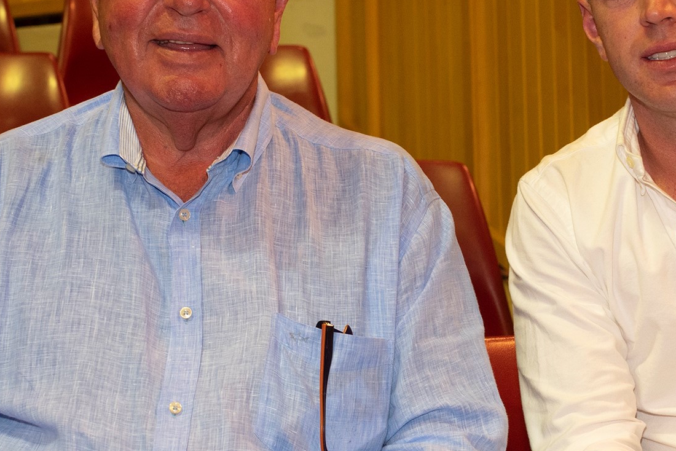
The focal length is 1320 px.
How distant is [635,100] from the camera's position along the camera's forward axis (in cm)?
161

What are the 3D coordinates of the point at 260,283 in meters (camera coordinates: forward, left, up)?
(1.47, 0.09, -0.06)

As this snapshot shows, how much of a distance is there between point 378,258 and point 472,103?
2.38 meters

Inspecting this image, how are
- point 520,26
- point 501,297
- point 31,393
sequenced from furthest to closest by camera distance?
point 520,26
point 501,297
point 31,393

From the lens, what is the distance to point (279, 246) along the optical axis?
1511 mm

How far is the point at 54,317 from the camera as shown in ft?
4.75

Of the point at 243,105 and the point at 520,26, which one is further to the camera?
the point at 520,26

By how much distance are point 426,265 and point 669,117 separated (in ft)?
1.14

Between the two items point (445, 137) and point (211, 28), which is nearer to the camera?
point (211, 28)

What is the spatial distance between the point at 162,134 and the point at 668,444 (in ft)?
2.32

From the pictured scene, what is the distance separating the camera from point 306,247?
1505 millimetres

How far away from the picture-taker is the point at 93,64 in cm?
391

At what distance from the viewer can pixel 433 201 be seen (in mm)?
1589

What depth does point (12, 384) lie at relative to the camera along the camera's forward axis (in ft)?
4.70

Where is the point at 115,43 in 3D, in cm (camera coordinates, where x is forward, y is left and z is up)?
(157, 26, 21)

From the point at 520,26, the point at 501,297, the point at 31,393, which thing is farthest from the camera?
the point at 520,26

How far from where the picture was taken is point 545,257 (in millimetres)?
1611

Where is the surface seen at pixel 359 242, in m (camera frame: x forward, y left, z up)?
(1.51, -0.02, -0.02)

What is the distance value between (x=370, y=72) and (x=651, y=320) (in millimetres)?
3208

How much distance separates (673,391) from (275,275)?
492mm

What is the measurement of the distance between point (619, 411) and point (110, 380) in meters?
0.57

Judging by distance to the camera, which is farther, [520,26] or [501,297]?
[520,26]

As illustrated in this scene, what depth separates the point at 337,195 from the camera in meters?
1.56
